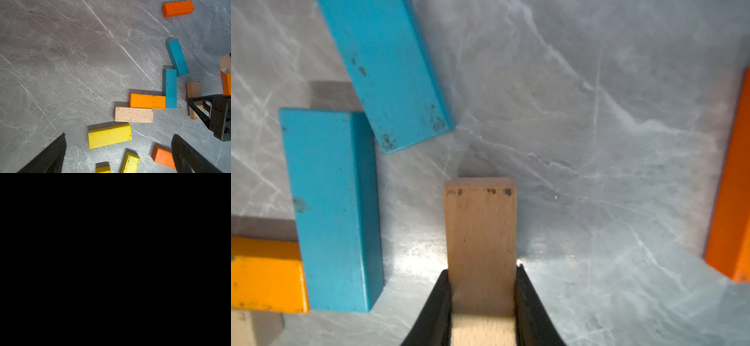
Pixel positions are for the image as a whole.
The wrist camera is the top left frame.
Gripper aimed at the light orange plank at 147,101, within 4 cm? No
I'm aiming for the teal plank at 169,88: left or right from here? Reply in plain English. In the photo, the teal plank at 169,88 is found to the right of the gripper.
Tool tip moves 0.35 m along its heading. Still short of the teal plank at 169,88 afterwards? No
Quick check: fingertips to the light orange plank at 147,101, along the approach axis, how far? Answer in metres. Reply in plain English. The axial distance from the jaws to the light orange plank at 147,101 is 0.134 m.
